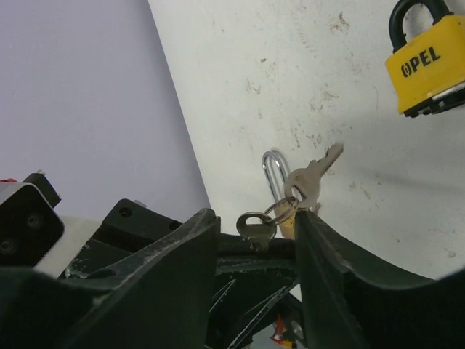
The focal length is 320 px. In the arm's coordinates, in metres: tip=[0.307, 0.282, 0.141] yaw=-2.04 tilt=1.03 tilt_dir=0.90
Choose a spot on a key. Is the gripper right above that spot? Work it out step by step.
Key: pixel (256, 233)
Where the gripper would land: (431, 134)
Offset right in the picture ≈ 0.002 m
Offset up in the picture ≈ -0.013 m
Picture right, in the arm's axes = (cos(yaw), sin(yaw)) = (cos(-2.04), sin(-2.04)) = (-0.452, -0.892)
Picture up, in the arm's axes = (-sin(yaw), cos(yaw)) = (0.892, -0.452)
Move = offset right × picture right + offset up × picture up = 0.002 × (-0.452, -0.892) + (-0.013) × (0.892, -0.452) = (-0.013, 0.004) m
Target = tip + move = (0.307, 0.282) + (-0.013, 0.004) = (0.294, 0.286) m
Distance to move = √((-0.013)² + 0.004²) = 0.014 m
Lined up (within 0.02 m)? 0.014 < 0.02, so yes
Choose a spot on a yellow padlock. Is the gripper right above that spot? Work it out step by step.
Yellow padlock: pixel (440, 65)
Where the gripper would land: (431, 134)
Offset right in the picture ≈ 0.003 m
Offset up in the picture ≈ 0.051 m
Picture right, in the arm's axes = (cos(yaw), sin(yaw)) = (cos(-2.04), sin(-2.04)) = (-0.452, -0.892)
Picture up, in the arm's axes = (-sin(yaw), cos(yaw)) = (0.892, -0.452)
Move = offset right × picture right + offset up × picture up = 0.003 × (-0.452, -0.892) + 0.051 × (0.892, -0.452) = (0.044, -0.026) m
Target = tip + move = (0.307, 0.282) + (0.044, -0.026) = (0.351, 0.256) m
Distance to move = √(0.044² + (-0.026)²) = 0.051 m
Lined up (within 0.02 m)? 0.051 ≥ 0.02, so no
